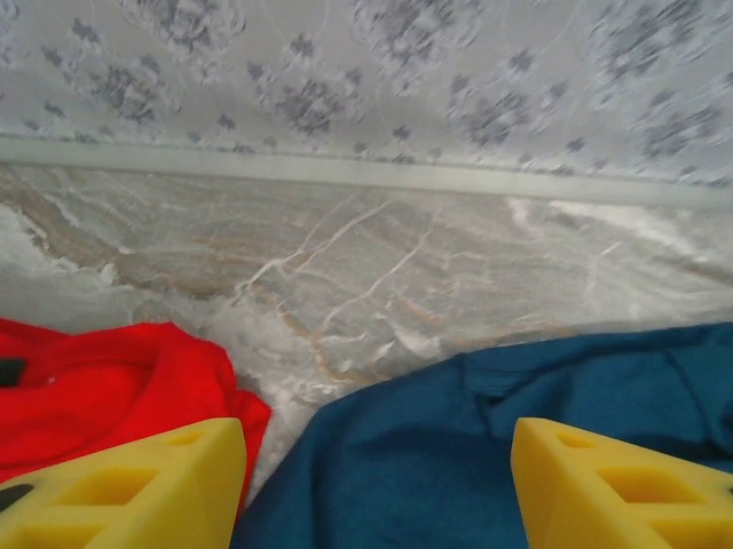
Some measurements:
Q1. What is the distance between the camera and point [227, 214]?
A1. 0.29 meters

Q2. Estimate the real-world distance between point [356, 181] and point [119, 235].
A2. 0.15 meters

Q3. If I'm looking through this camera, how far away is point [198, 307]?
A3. 0.26 meters

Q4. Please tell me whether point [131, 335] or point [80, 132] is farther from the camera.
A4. point [80, 132]

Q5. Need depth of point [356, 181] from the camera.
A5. 0.30 meters

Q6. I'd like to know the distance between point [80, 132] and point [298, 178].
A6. 0.16 meters

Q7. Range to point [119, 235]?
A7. 0.28 meters

